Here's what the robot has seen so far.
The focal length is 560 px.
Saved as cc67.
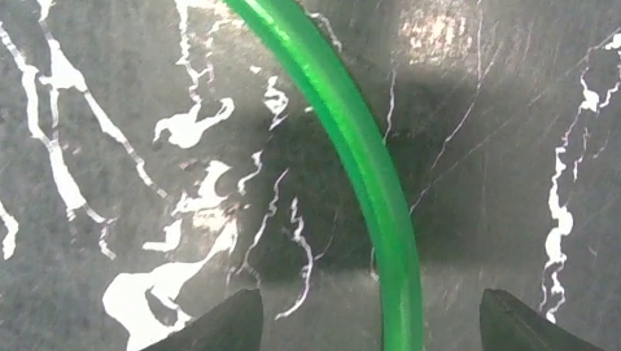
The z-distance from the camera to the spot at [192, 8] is 0.15 m.
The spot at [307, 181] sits 0.17 m from the camera.
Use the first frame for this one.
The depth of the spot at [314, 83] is 0.15 m.
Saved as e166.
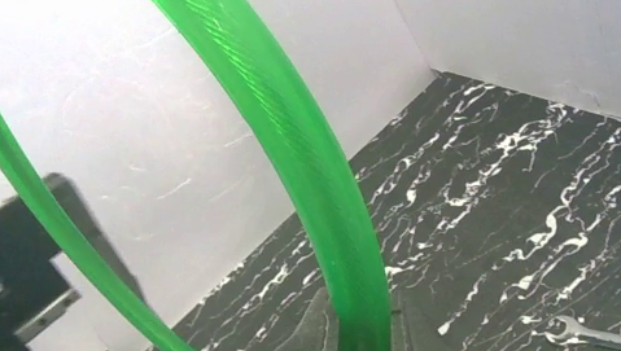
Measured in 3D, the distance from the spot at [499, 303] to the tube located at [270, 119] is 0.55 m.
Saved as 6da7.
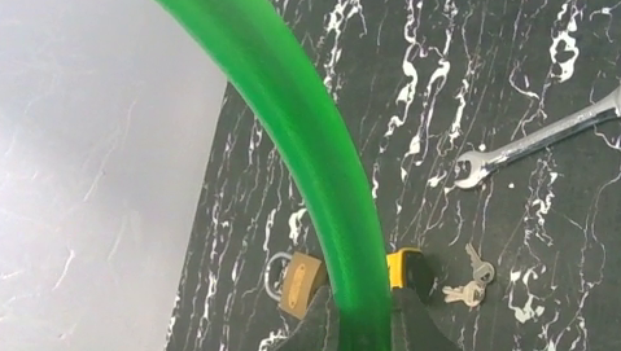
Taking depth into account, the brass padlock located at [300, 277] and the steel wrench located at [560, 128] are 0.31 m apart.
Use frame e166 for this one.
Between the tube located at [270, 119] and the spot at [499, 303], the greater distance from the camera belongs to the spot at [499, 303].
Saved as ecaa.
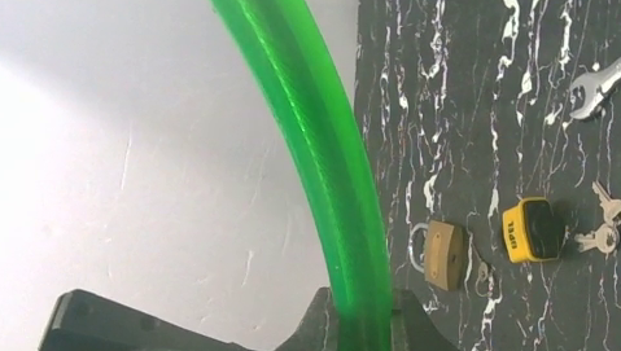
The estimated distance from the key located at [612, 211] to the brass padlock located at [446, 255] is 0.20 m.
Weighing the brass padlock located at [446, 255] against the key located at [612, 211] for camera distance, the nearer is the key.
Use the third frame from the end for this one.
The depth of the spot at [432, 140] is 0.87 m.
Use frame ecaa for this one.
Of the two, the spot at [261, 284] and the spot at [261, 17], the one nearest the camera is the spot at [261, 17].
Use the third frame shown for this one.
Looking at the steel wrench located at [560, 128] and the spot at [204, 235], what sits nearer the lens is the steel wrench located at [560, 128].
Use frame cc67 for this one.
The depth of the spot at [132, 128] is 0.16 m.
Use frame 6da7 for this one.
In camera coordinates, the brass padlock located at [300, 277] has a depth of 0.60 m.
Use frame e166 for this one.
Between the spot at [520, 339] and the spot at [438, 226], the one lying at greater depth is the spot at [438, 226].
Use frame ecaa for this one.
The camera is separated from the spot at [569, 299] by 0.40 m.
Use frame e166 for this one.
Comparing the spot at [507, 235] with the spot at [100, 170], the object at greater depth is the spot at [100, 170].
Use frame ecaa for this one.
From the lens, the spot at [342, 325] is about 0.12 m away.
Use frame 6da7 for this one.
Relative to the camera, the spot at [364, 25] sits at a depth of 0.65 m.
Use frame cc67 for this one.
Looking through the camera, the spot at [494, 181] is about 0.16 m away.
